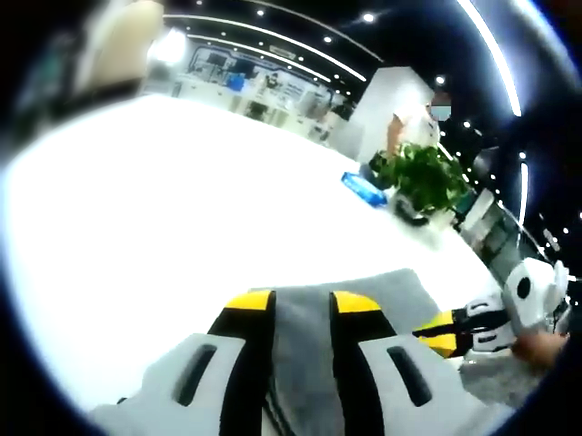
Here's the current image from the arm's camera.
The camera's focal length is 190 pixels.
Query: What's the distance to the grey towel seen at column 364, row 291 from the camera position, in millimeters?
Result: Approximately 258 mm
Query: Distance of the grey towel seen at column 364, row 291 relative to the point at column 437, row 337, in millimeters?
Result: Approximately 139 mm
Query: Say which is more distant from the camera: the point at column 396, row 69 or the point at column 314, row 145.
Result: The point at column 396, row 69
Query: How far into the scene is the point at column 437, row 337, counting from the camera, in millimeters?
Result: Approximately 128 mm
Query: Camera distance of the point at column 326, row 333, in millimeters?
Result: Approximately 177 mm
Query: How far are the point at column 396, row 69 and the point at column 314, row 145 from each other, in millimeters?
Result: Approximately 3850 mm
